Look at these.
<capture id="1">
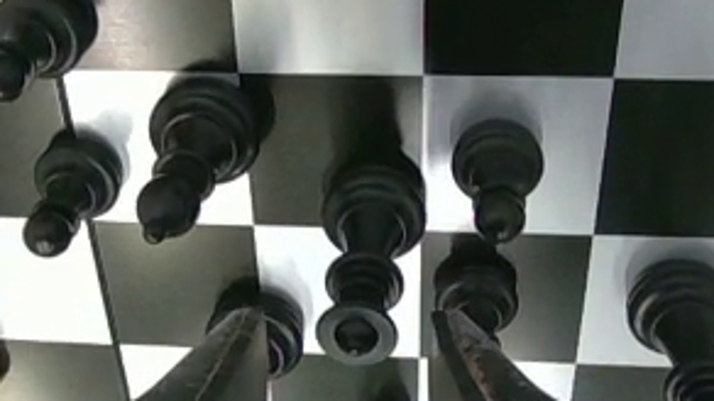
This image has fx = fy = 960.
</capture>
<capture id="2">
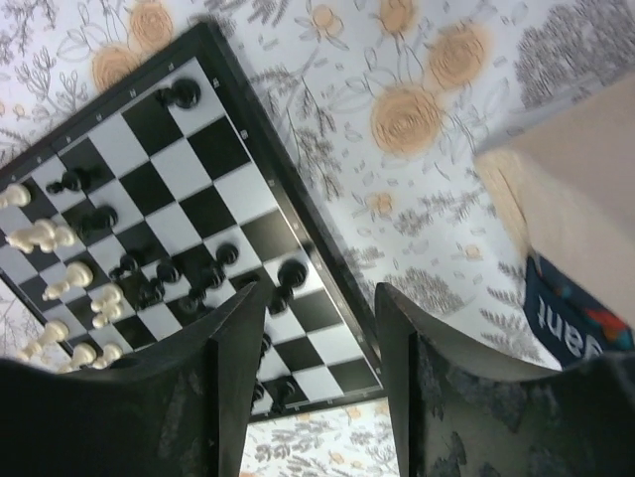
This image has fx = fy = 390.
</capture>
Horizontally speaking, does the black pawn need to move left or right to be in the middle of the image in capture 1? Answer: left
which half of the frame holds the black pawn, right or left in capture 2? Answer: left
